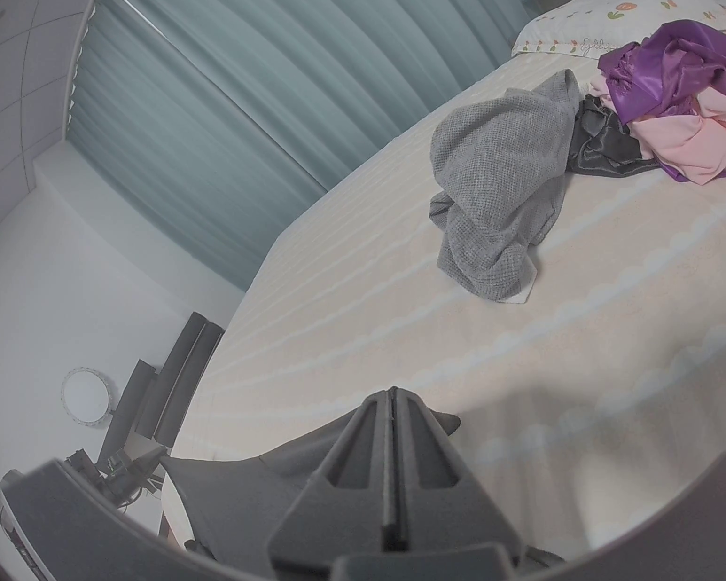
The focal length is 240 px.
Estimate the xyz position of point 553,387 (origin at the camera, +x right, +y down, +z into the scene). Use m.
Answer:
(0.130, 0.070, 0.134)

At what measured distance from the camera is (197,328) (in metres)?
2.05

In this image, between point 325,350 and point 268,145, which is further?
point 268,145

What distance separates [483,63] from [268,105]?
1.19m

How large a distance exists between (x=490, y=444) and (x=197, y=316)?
2564 millimetres

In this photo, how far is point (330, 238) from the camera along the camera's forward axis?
26.13 inches

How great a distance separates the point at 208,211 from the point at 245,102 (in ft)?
3.22

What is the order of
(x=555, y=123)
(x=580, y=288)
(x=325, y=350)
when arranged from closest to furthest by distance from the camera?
(x=580, y=288) < (x=555, y=123) < (x=325, y=350)

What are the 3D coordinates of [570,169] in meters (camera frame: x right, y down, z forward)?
(0.236, -0.136, 0.198)

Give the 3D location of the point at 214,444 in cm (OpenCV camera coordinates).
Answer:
(-34.8, 35.7, 46.9)

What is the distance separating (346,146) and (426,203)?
1119mm

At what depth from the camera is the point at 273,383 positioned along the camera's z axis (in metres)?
0.42

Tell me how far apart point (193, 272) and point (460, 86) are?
270.9 centimetres

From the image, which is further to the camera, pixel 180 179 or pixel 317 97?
pixel 180 179

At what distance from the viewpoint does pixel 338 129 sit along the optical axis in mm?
1193

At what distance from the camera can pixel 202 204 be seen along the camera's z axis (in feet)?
5.64

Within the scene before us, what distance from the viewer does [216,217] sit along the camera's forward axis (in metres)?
1.81

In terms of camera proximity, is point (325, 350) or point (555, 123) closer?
point (555, 123)

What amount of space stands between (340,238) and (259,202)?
135.1 cm

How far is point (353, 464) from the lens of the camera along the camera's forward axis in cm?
5.8

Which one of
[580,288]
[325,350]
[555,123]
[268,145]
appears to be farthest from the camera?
[268,145]

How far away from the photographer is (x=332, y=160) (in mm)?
1338

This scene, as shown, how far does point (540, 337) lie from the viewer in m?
0.16
